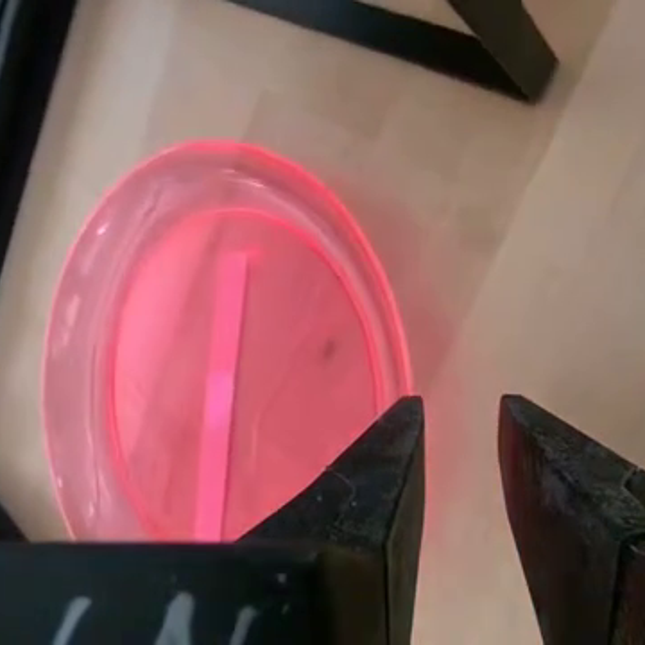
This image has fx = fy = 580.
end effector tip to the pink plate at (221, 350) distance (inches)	4.4
